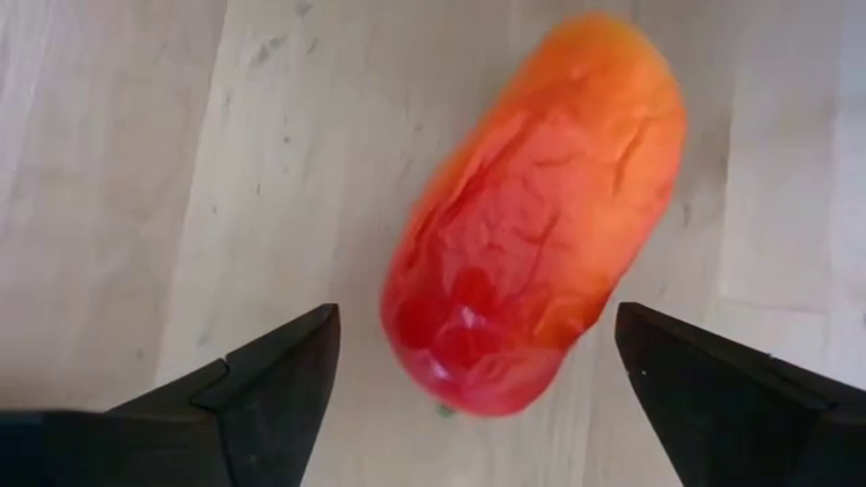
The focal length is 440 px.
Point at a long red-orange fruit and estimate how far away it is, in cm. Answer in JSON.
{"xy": [535, 223], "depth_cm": 10.0}
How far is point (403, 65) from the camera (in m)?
0.150
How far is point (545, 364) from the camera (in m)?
0.101
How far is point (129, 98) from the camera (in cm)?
13.4
